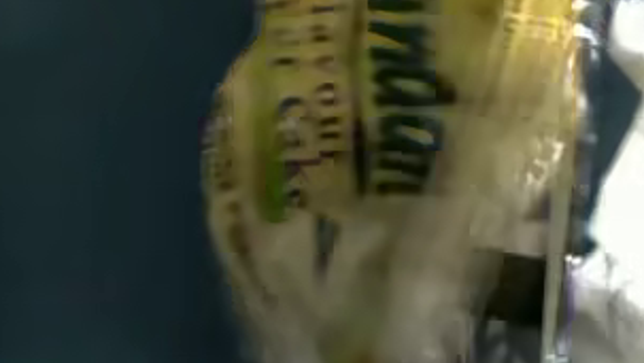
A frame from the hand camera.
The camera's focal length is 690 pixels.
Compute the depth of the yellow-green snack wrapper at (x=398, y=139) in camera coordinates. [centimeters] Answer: I'd estimate 8.2 cm.
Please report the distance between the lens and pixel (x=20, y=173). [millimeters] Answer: Close to 97 mm.
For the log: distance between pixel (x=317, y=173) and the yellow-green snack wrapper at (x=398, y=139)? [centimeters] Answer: Around 1.1 cm, point to point.
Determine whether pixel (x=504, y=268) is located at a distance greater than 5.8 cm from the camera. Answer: yes
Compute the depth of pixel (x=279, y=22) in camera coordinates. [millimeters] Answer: It's roughly 84 mm from the lens.
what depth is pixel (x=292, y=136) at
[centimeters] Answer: Depth: 8.4 cm.
